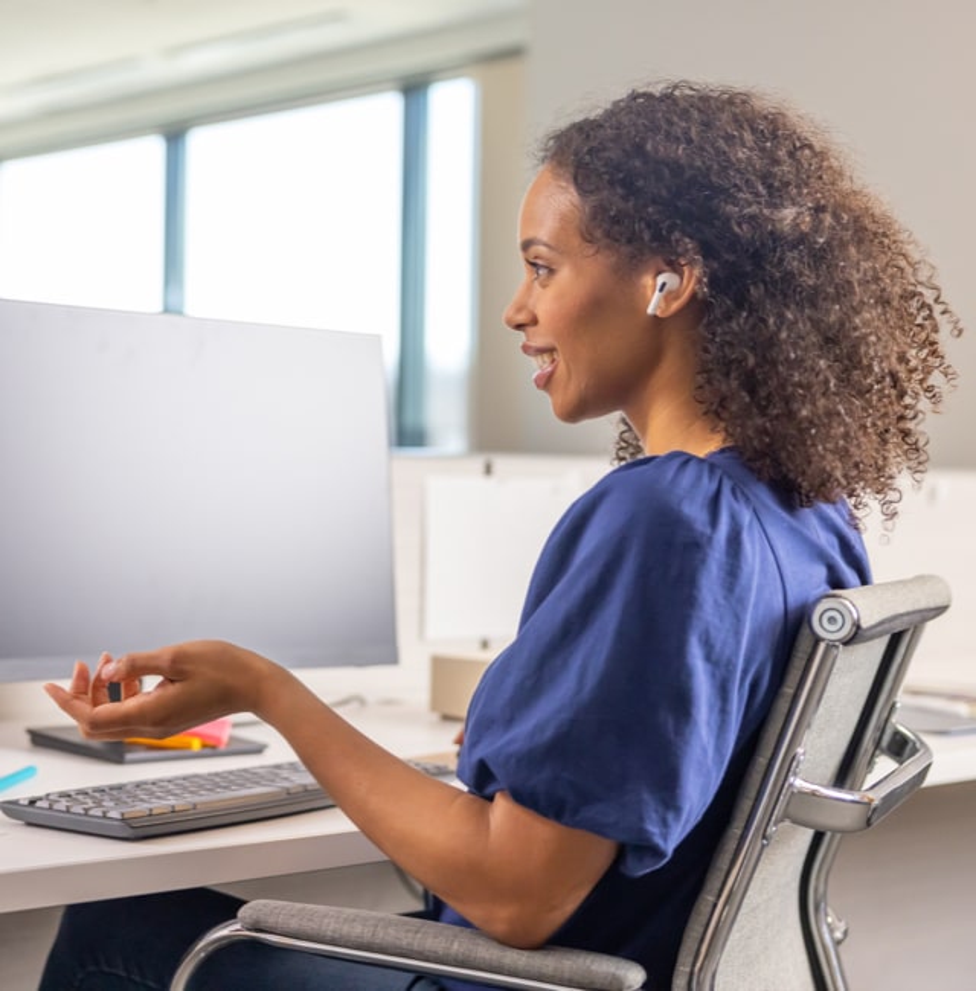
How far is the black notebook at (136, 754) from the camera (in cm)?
146.6
